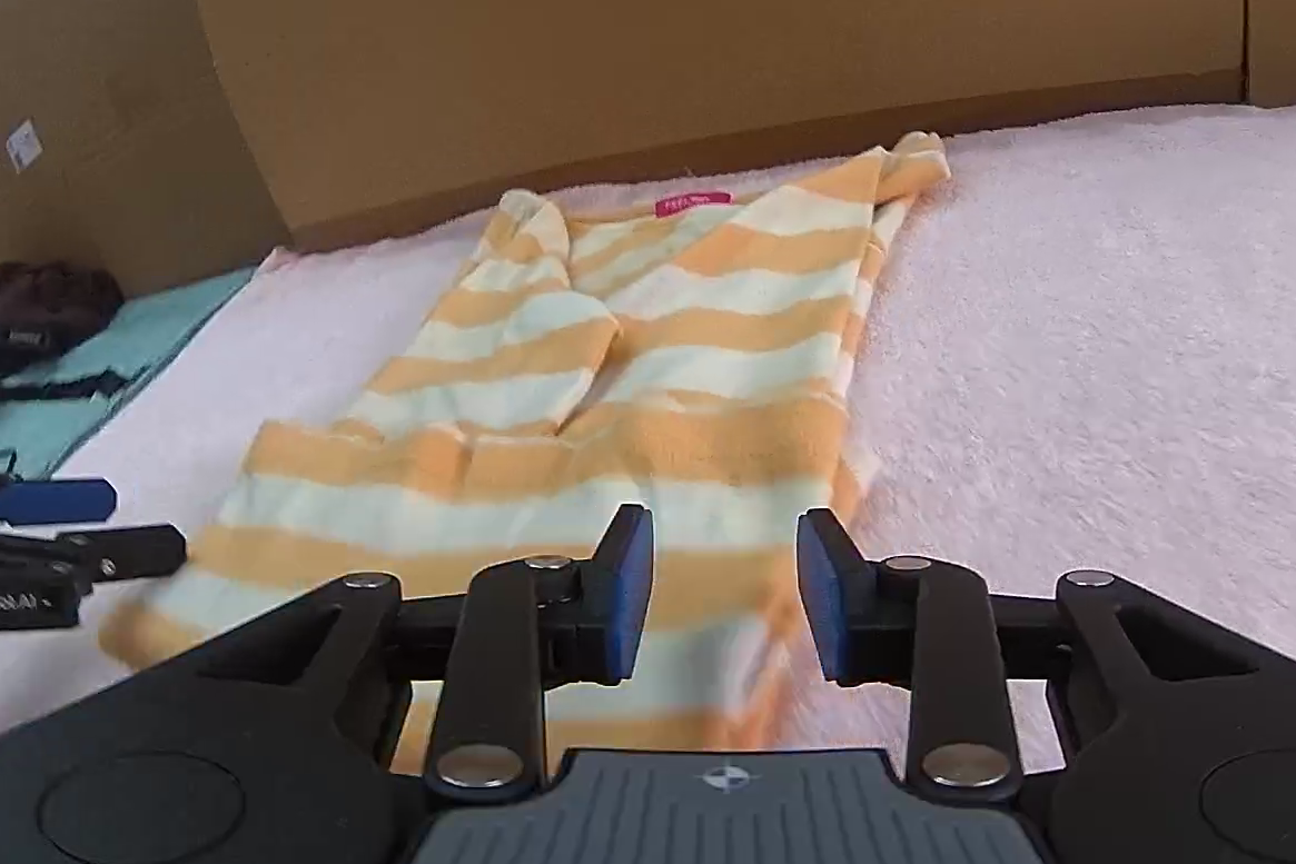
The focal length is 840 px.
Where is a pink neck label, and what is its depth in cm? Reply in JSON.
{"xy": [686, 199], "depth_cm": 42.1}
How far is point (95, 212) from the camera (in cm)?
64.5
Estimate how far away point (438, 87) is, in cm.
47.9
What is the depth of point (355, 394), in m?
0.354
